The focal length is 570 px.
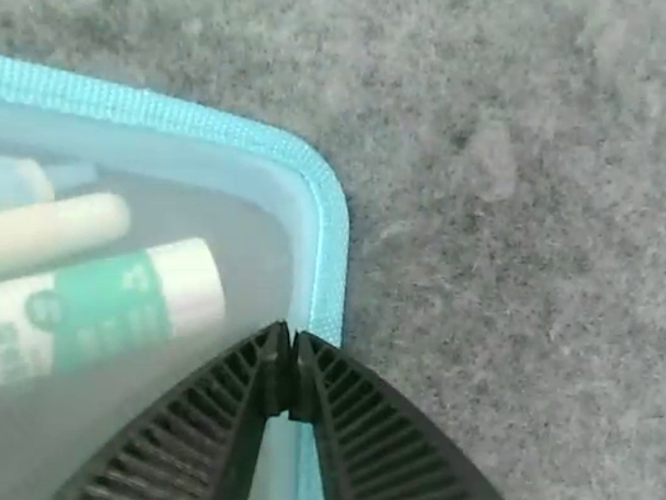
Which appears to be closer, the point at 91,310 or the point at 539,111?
the point at 91,310

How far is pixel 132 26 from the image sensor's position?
0.455 ft

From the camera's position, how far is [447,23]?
0.511ft

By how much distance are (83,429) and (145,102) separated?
0.238 ft

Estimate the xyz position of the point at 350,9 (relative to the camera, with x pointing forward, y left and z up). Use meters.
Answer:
(0.151, -0.005, 0.063)

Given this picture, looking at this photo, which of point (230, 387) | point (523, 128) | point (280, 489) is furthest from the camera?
point (523, 128)

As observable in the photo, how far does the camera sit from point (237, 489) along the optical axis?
0.320 feet

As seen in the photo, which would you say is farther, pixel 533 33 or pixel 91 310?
pixel 533 33

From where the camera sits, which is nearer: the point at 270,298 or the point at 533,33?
the point at 270,298

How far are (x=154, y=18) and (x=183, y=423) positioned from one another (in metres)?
0.098

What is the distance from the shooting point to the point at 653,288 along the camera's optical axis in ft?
0.525

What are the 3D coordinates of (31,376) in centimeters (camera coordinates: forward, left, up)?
(12.0, 6.3, -2.6)

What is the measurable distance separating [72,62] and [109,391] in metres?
0.076

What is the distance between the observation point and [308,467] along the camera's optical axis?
5.19 inches

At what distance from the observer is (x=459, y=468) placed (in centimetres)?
8.6

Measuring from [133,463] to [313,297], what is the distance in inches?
2.32

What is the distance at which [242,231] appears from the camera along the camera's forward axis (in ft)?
0.445

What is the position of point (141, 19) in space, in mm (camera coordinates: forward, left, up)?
(139, 46, 56)

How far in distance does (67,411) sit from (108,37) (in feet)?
0.284

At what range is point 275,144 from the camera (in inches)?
5.34

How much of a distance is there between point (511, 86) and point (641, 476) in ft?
0.362

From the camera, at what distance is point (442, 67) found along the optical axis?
0.154 meters

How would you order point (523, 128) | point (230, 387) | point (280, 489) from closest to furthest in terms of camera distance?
point (230, 387), point (280, 489), point (523, 128)
